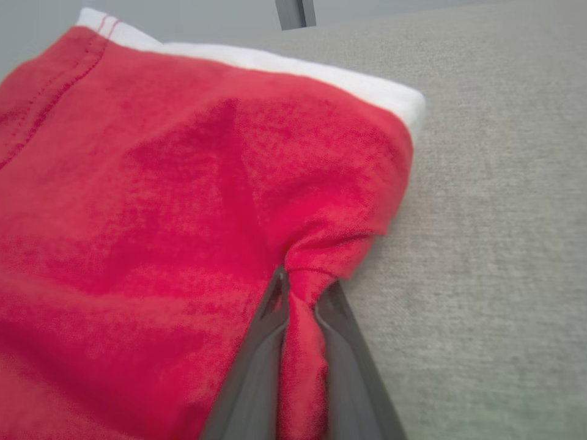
1. Assess if the point at (578, 146) is at a larger distance from the camera than the point at (570, 288). (Y/N)
Y.
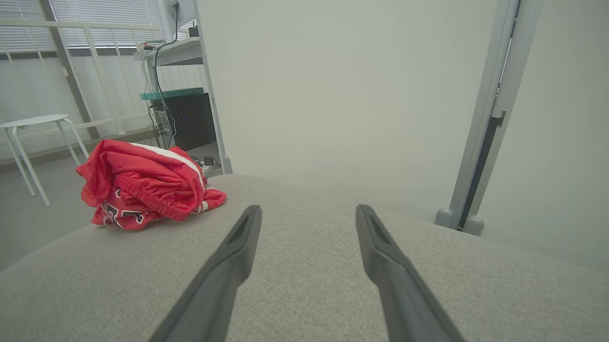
2. Assess if the point at (450, 123) is at a larger distance from the camera than the point at (174, 253). (Y/N)
Y.
